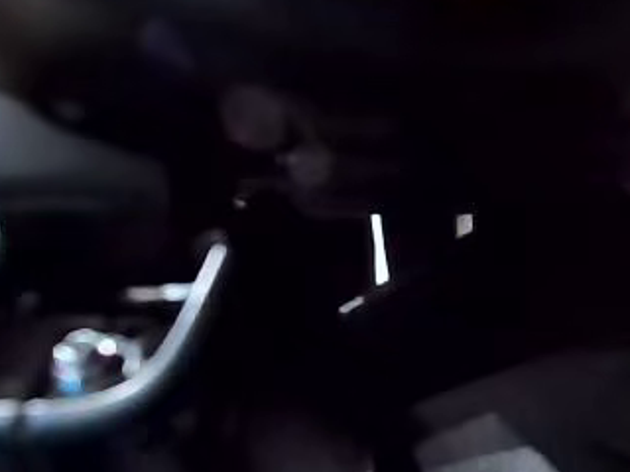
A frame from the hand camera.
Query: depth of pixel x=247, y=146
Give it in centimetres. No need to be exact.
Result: approx. 6 cm
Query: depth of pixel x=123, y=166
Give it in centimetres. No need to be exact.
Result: approx. 7 cm
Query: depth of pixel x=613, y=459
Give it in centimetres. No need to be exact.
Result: approx. 6 cm
